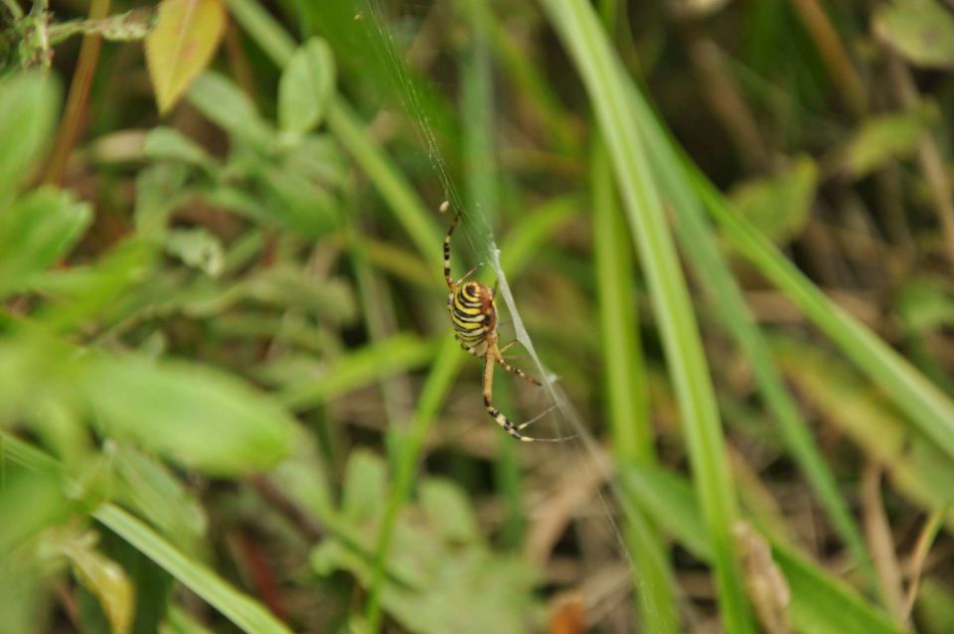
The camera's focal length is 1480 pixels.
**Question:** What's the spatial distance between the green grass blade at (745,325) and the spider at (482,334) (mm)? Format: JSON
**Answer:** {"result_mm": 68}

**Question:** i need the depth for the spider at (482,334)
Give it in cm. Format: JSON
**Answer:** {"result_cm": 26.4}

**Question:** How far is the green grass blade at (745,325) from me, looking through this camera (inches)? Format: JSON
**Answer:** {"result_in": 12.0}

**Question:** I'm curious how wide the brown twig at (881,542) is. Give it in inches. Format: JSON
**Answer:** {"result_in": 0.2}

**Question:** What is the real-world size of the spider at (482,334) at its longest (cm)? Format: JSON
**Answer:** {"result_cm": 4.3}

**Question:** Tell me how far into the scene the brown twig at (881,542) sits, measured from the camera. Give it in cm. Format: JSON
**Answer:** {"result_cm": 32.2}

